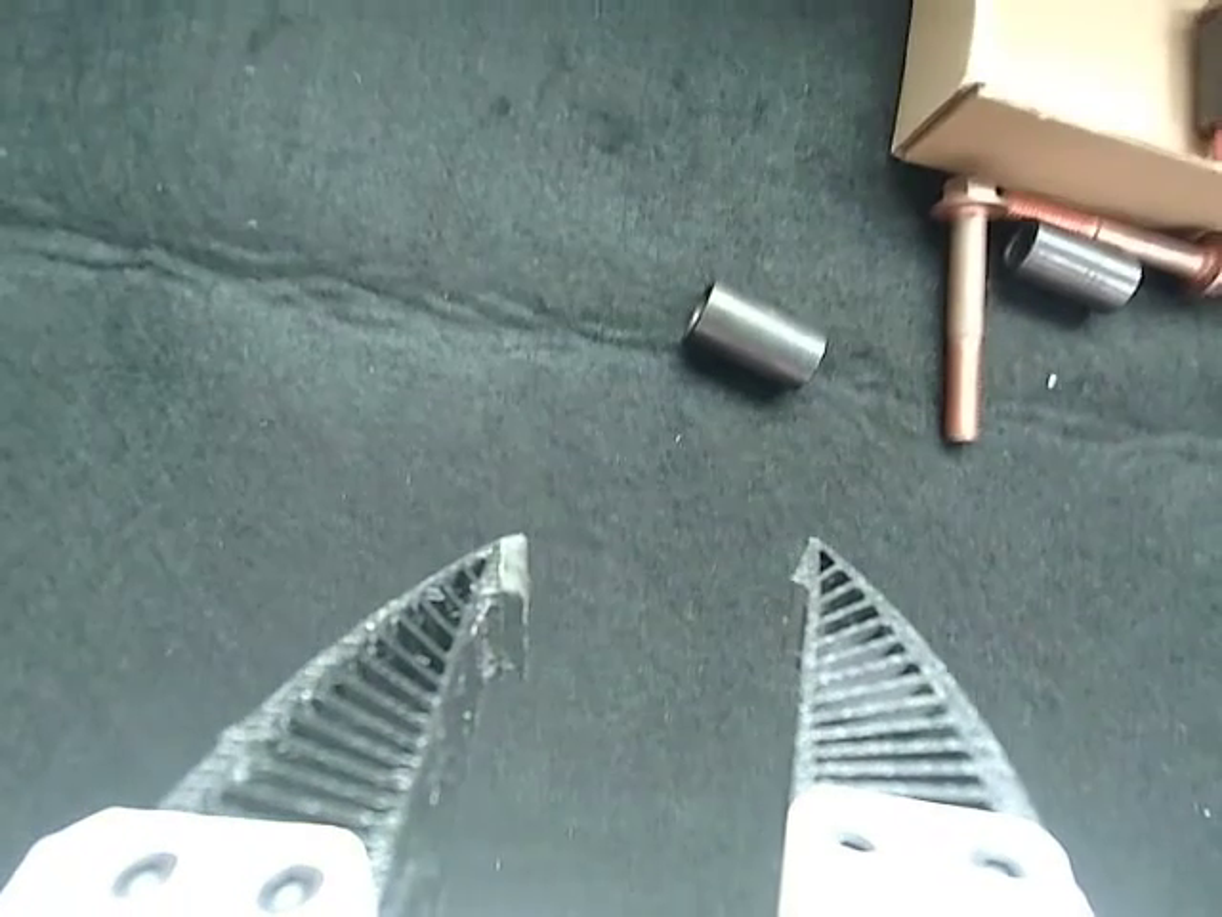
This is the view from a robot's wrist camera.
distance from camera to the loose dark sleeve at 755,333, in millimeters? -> Approximately 221 millimeters.
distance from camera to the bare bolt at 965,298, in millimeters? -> Approximately 240 millimeters.
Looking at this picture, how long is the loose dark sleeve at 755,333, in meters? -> It's about 0.035 meters long.
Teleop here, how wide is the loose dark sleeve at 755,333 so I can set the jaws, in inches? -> About 0.6 inches across.
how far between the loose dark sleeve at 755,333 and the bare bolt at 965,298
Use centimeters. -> Estimated: 6.5 centimeters.
